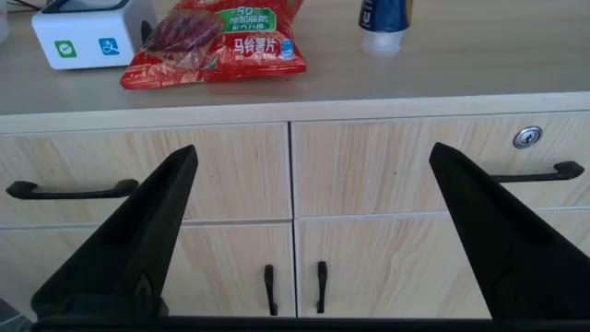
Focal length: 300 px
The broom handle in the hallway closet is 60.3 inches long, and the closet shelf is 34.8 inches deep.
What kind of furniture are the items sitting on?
A light wooden cabinet
Hey, which is nearer the camera, the dark blue tube at (384, 17) or pixel (506, 308)?
Pixel (506, 308).
depth from camera for pixel (178, 195)
Measure in cm.
10.1cm.
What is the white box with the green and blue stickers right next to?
A red snack packet
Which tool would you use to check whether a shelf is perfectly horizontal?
A spirit level
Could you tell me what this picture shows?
A black two-fingered gripper is in front of a pale wooden cabinet with several items on top, including a shiny red packet.
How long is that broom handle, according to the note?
The broom handle is 60.3 inches long.
